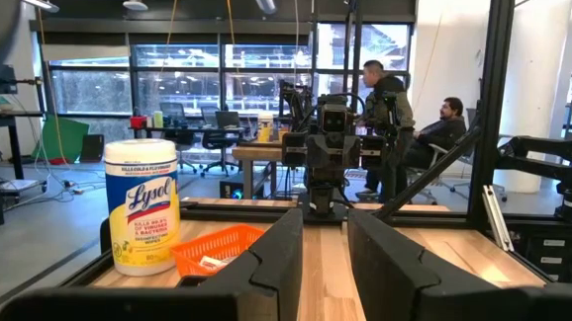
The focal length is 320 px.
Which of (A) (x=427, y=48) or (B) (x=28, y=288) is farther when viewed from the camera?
(A) (x=427, y=48)

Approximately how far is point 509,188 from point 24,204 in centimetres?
574.6

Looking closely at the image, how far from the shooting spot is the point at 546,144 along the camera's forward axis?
0.750m

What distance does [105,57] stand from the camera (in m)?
4.845

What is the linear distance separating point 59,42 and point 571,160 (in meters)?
6.023

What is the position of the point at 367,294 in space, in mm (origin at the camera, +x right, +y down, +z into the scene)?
(22, 36, 84)

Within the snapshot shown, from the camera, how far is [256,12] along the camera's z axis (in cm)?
454.5

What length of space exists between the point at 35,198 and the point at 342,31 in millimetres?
4445

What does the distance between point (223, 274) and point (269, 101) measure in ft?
15.581

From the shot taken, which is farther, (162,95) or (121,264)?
(162,95)

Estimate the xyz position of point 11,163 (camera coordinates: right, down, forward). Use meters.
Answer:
(-3.695, 0.044, 4.413)

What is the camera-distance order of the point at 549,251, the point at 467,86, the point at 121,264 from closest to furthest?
the point at 121,264 < the point at 549,251 < the point at 467,86

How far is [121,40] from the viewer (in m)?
4.793

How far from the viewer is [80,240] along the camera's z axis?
2766 millimetres

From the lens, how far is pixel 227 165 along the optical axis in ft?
15.575

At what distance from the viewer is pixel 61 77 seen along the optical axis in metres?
4.992

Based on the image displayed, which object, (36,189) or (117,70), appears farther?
(117,70)

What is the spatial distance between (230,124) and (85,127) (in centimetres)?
216.1

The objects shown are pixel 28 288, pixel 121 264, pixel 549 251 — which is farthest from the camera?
pixel 28 288

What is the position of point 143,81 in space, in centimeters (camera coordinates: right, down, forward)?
(-211.4, -117.7, 487.6)

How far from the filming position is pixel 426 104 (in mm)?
4221

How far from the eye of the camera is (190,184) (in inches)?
156.04

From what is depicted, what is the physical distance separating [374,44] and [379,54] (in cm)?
15.2
